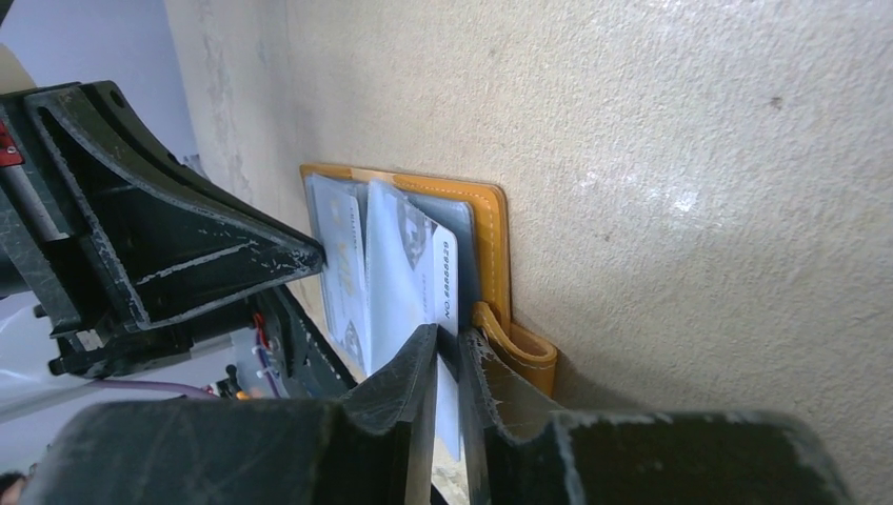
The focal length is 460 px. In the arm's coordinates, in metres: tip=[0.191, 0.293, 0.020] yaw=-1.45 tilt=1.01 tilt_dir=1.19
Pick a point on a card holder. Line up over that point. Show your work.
Card holder: pixel (529, 352)
Going straight down, the gripper lands at: (449, 339)
Offset right in the image ≈ 0.025 m
Offset up in the image ≈ 0.004 m
Image right, in the arm's axes = (cos(yaw), sin(yaw)) = (cos(-1.45), sin(-1.45)) = (0.121, -0.993)
Image up, in the arm's axes = (-sin(yaw), cos(yaw)) = (0.993, 0.121)
Move = offset right × image right + offset up × image up = 0.025 × (0.121, -0.993) + 0.004 × (0.993, 0.121) = (0.007, -0.024) m
Goal = tip + move = (0.191, 0.293) + (0.007, -0.024) = (0.198, 0.269) m
Distance to move = √(0.007² + (-0.024)²) = 0.025 m
Lined up before moving (within 0.02 m)? 0.025 ≥ 0.02, so no
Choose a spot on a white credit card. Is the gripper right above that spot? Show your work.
White credit card: pixel (333, 205)
Going straight down, the gripper lands at: (449, 339)
Offset right in the image ≈ -0.095 m
Offset up in the image ≈ 0.023 m
Image right, in the arm's axes = (cos(yaw), sin(yaw)) = (cos(-1.45), sin(-1.45)) = (0.121, -0.993)
Image up, in the arm's axes = (-sin(yaw), cos(yaw)) = (0.993, 0.121)
Move = offset right × image right + offset up × image up = -0.095 × (0.121, -0.993) + 0.023 × (0.993, 0.121) = (0.011, 0.097) m
Goal = tip + move = (0.191, 0.293) + (0.011, 0.097) = (0.202, 0.390) m
Distance to move = √(0.011² + 0.097²) = 0.098 m
Lined up (within 0.02 m)? 0.098 ≥ 0.02, so no
